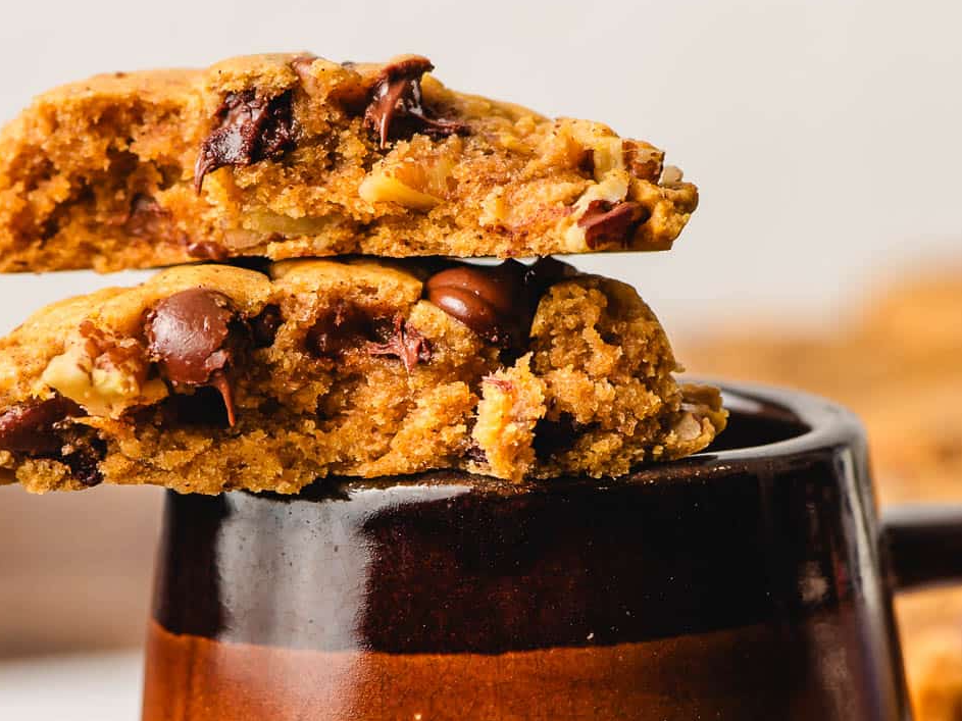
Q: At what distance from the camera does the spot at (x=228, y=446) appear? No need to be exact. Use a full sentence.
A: The spot at (x=228, y=446) lies at roughly 38 cm from the camera.
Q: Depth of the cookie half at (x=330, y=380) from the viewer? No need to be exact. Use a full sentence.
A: The estimated depth of the cookie half at (x=330, y=380) from the camera is 38 cm.
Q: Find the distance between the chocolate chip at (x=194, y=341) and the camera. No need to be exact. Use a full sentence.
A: Along the camera's viewing axis, the chocolate chip at (x=194, y=341) is 37 cm out.
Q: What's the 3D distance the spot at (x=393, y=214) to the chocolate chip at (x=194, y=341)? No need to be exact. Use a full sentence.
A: From the spot at (x=393, y=214) to the chocolate chip at (x=194, y=341) it is 3 cm.
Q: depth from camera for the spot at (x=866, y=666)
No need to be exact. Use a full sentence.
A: In camera coordinates, the spot at (x=866, y=666) has a depth of 40 cm.
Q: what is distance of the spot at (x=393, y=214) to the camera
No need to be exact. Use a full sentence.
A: The camera's distance to the spot at (x=393, y=214) comes out to 38 cm.
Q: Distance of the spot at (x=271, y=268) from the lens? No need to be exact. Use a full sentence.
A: The distance between the lens and the spot at (x=271, y=268) is 38 cm.
